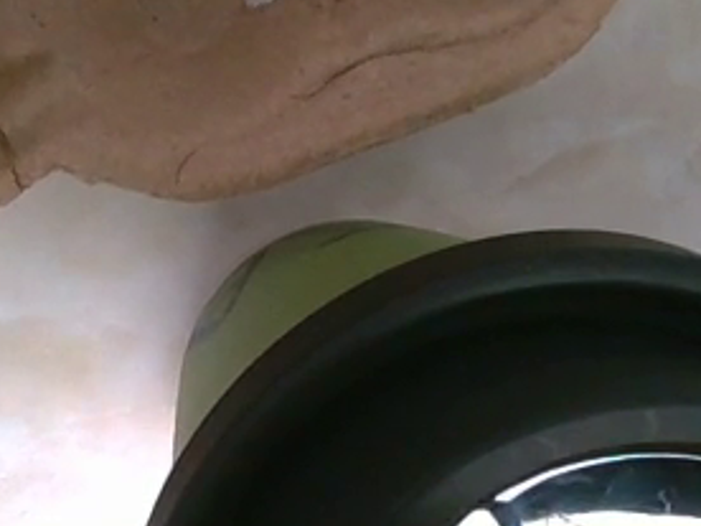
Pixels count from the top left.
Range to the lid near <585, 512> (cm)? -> 8.9 centimeters
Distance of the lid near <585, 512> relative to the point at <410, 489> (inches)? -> 0.8 inches
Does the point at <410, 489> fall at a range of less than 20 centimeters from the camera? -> Yes
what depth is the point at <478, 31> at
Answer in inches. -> 5.8 inches
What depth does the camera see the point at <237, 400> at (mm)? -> 89 millimeters
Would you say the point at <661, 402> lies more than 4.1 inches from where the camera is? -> No
